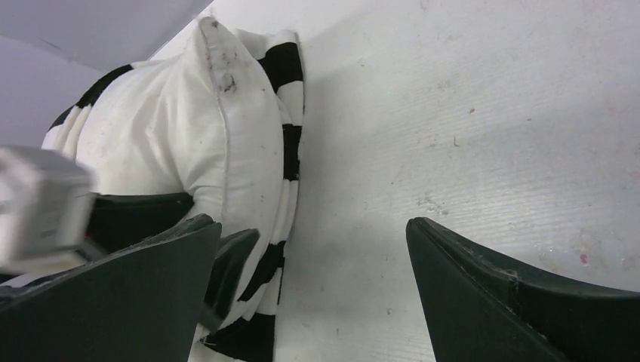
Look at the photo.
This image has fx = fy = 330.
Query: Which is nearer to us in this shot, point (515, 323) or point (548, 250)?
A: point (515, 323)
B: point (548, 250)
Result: A
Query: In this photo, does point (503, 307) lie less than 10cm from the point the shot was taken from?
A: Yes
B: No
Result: A
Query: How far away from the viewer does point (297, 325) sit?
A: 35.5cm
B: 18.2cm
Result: A
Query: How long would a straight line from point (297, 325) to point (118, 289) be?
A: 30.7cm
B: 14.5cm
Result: A
